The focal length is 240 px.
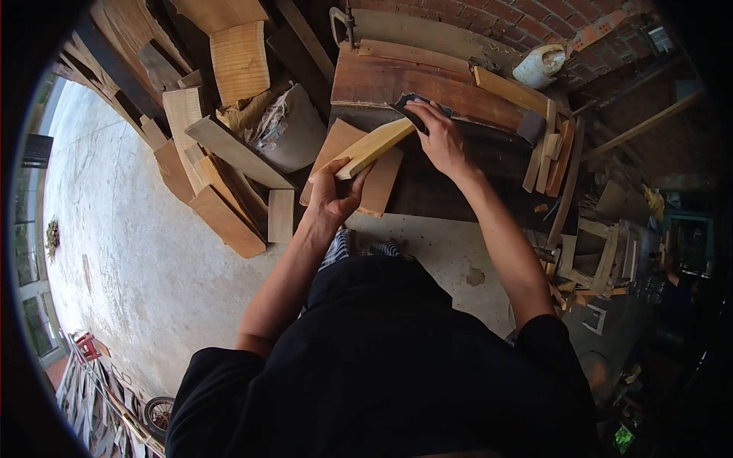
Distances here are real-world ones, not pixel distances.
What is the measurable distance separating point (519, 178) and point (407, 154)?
0.357 meters

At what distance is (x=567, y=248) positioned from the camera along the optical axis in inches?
52.48

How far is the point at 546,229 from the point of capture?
62.6 cm

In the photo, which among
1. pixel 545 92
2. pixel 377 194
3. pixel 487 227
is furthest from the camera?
pixel 545 92

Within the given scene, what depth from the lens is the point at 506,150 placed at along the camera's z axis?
0.582 metres

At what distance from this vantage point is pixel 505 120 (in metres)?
0.564

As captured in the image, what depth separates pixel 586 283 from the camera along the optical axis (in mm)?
1097

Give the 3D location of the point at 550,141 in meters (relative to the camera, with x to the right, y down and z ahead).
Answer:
(0.547, -0.278, 0.533)

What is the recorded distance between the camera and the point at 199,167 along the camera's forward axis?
2.712 feet

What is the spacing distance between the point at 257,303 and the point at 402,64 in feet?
2.160

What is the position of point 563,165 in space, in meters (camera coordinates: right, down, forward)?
(0.618, -0.213, 0.555)

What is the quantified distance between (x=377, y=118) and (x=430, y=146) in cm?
27.6

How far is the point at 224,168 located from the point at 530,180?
120.1 cm

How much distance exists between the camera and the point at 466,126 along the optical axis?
569 mm

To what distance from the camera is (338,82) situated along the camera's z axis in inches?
20.77

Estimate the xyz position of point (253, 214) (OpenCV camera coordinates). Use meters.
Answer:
(-0.638, -0.087, 1.129)

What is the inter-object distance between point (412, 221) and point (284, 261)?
1.076m

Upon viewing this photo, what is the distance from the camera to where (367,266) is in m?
0.403

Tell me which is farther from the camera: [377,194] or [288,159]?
[288,159]

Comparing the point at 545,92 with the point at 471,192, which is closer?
the point at 471,192

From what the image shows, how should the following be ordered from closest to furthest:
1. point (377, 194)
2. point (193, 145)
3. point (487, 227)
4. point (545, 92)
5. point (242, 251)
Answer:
point (487, 227) → point (377, 194) → point (545, 92) → point (193, 145) → point (242, 251)

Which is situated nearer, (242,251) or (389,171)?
(389,171)

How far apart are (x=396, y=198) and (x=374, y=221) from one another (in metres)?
0.738
